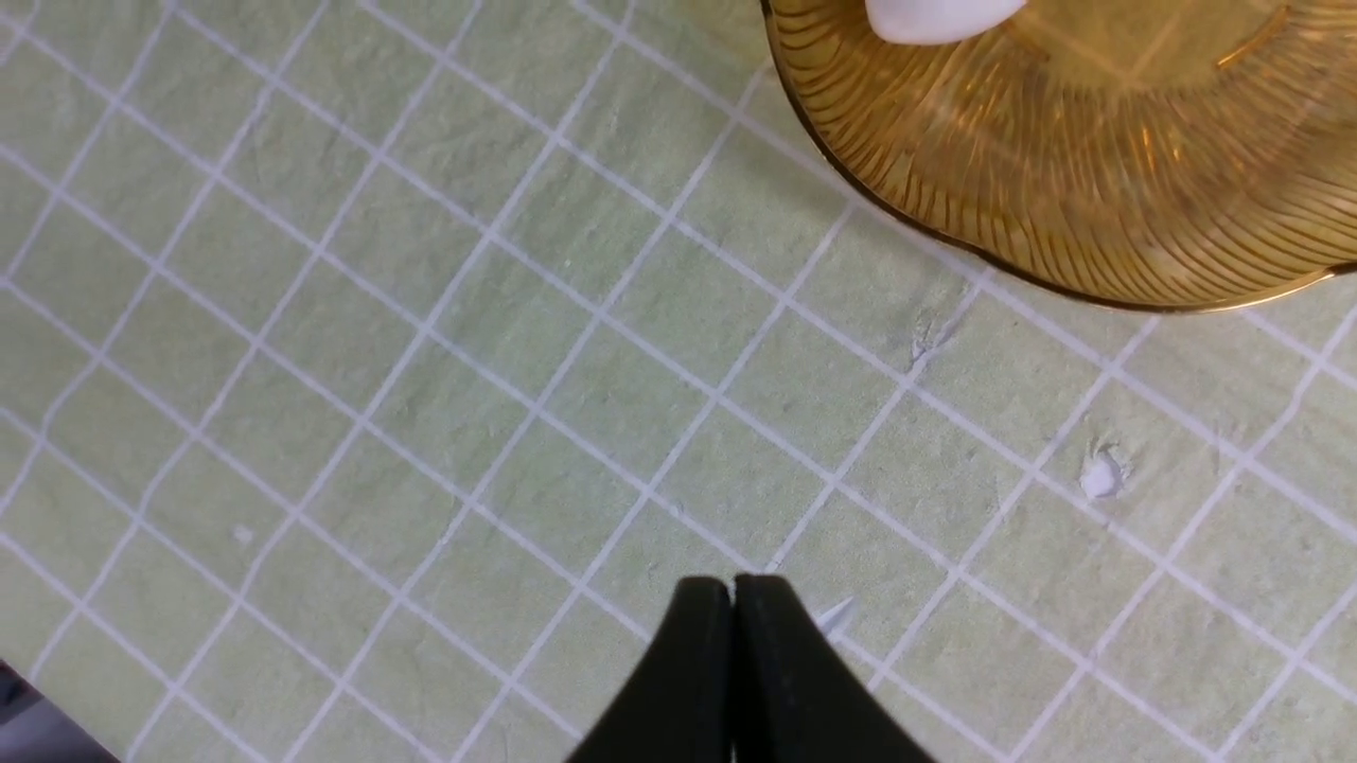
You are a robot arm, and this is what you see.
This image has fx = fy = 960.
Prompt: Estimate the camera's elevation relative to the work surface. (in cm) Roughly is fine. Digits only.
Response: 32

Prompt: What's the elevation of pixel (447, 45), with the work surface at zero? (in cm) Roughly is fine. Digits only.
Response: 0

